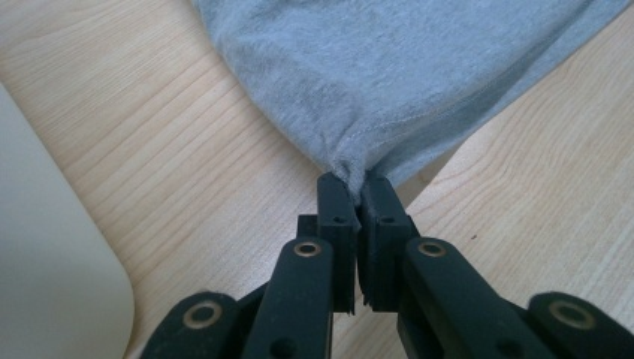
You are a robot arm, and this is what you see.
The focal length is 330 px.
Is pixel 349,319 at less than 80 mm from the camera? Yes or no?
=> no
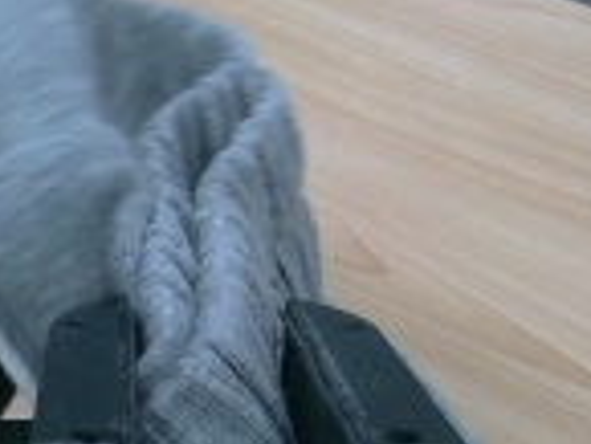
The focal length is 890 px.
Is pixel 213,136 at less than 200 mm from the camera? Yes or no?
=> yes
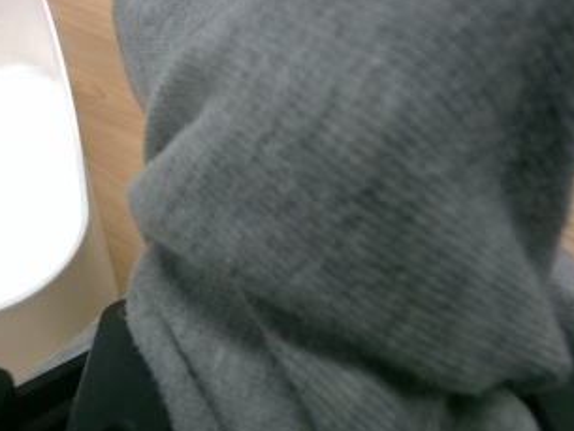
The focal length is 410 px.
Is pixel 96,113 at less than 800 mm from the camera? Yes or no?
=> yes
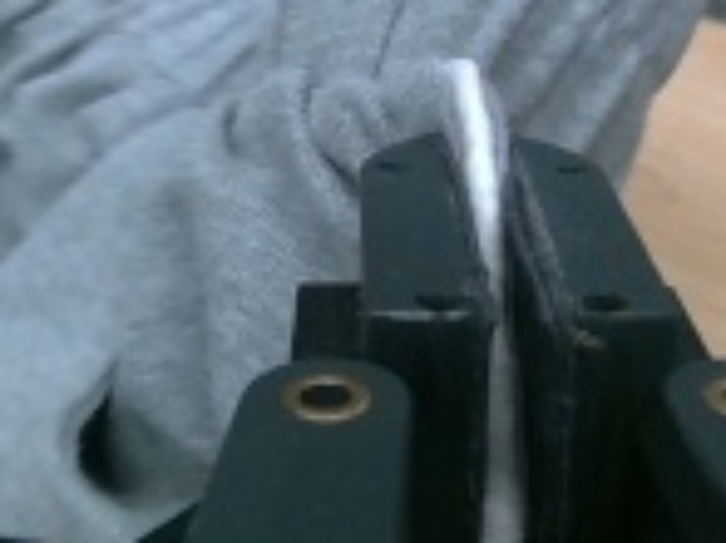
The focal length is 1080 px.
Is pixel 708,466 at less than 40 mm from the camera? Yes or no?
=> no
